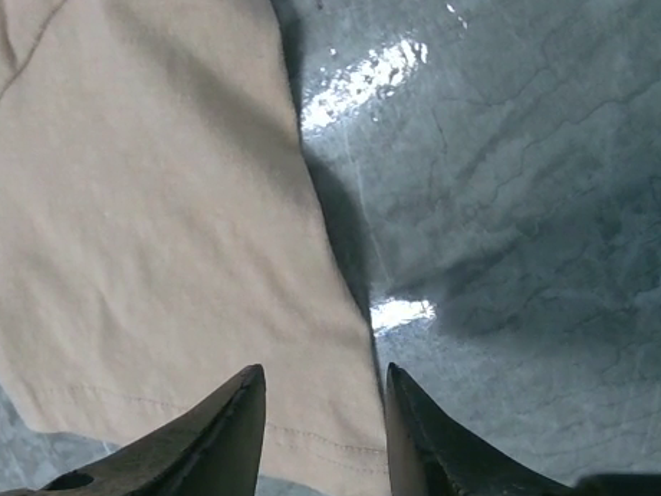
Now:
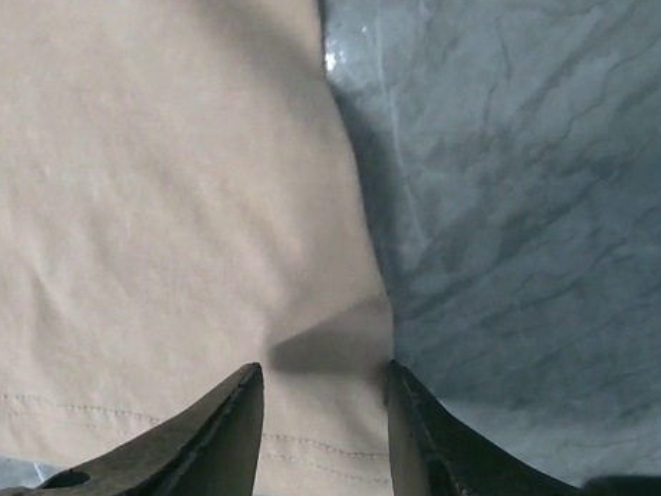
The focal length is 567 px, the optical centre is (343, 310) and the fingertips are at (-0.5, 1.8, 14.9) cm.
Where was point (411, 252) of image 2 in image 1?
[380, 287]
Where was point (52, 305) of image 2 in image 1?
[113, 317]
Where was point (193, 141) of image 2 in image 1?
[208, 196]
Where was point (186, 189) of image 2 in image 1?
[206, 231]
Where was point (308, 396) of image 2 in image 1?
[308, 396]
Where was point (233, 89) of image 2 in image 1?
[228, 163]
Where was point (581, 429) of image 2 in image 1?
[527, 439]
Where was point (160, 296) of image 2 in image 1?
[191, 313]
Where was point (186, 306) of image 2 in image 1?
[210, 322]
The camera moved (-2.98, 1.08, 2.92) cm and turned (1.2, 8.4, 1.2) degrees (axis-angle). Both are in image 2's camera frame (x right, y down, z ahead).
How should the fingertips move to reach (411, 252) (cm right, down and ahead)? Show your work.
In image 1: (380, 287)
Lens distortion: small
Without the rotation = (380, 287) rotated by (-1.2, -8.4, -1.2) degrees = (296, 299)
Shift in x = 296 - 411 = -115 px
Pixels from centre = 296 - 343 = -47 px
Depth = (focal length * move right - pixels from centre * move ahead) / shift = (567 * (-2.98) - (-47) * 2.92) / (-115) = (-1689.66 - (-137.24)) / (-115) = -1552.42 / (-115) = 13.5 cm
Right of the camera = (x - centre x) * depth / focal length = (411 - 343) * 13.5 / 567 = 1.6 cm
Down from the camera = (y - centre y) * depth / focal length = (252 - 310) * 13.5 / 567 = -1.4 cm
From the fingertips = (right, down, depth) - fingertips = (1.6, -1.4, 13.5) - (-0.5, 1.8, 14.9) = (2.1, -3.2, -1.4) cm
Between the fingers? no
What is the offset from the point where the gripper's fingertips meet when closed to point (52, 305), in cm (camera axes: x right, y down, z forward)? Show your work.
In image 1: (113, 317)
Lens distortion: small
Without the rotation = (113, 317) rotated by (-1.2, -8.4, -1.2) degrees = (9, 336)
Shift in x = 9 - 52 = -43 px
Pixels from centre = 9 - 343 = -334 px
Depth = (focal length * move right - pixels from centre * move ahead) / shift = (567 * (-2.98) - (-334) * 2.92) / (-43) = (-1689.66 - (-975.28)) / (-43) = -714.38 / (-43) = 16.6 cm
Right of the camera = (x - centre x) * depth / focal length = (52 - 343) * 16.6 / 567 = -8.5 cm
Down from the camera = (y - centre y) * depth / focal length = (305 - 310) * 16.6 / 567 = -0.1 cm
From the fingertips = (right, down, depth) - fingertips = (-8.5, -0.1, 16.6) - (-0.5, 1.8, 14.9) = (-8.0, -1.9, 1.7) cm
Between the fingers? no
